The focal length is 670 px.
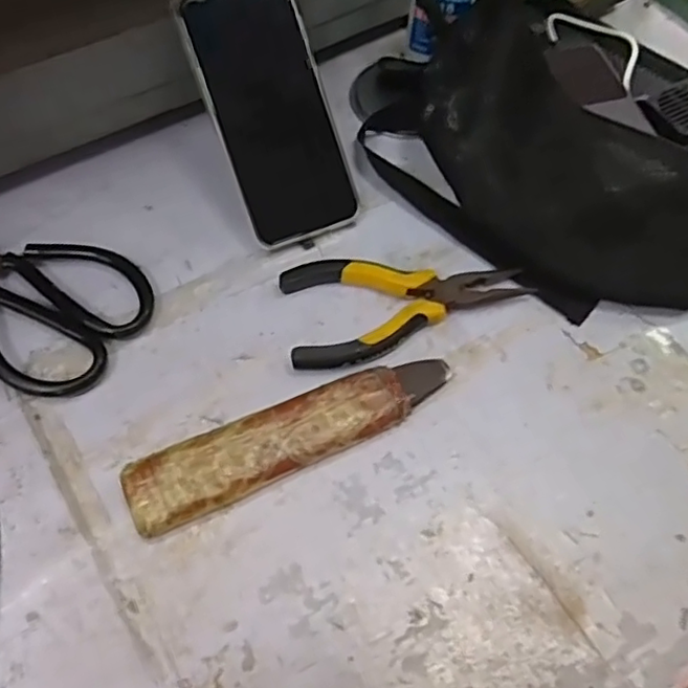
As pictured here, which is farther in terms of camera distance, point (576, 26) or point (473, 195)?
point (576, 26)

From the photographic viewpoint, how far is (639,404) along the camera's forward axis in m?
0.408

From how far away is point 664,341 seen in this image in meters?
0.427

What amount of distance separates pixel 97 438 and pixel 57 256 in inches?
5.11

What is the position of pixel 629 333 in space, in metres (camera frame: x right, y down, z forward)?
(0.182, -0.007, 0.428)

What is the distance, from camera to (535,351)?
0.416m

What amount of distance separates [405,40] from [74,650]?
479mm

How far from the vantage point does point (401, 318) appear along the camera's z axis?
1.334ft

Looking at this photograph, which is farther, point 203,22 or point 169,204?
point 169,204

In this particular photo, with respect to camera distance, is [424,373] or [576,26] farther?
[576,26]

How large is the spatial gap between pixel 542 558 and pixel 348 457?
11.7 centimetres

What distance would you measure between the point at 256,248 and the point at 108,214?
10.5 centimetres

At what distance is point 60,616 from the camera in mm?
335

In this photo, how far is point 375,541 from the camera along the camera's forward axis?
361 mm

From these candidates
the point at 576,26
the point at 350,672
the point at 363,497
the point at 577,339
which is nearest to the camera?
the point at 350,672

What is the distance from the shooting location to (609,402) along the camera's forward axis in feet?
1.327

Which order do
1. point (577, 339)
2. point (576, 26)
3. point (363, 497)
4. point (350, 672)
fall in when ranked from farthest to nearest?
point (576, 26), point (577, 339), point (363, 497), point (350, 672)

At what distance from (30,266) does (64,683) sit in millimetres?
237

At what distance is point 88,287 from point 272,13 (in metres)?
0.212

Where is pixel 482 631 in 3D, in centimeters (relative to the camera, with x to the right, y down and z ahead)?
(6.9, 14.5, 34.2)

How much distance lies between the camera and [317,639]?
33.8 cm

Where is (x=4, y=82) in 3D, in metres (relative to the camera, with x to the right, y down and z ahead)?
(-0.202, -0.156, 0.387)

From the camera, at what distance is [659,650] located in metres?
0.344
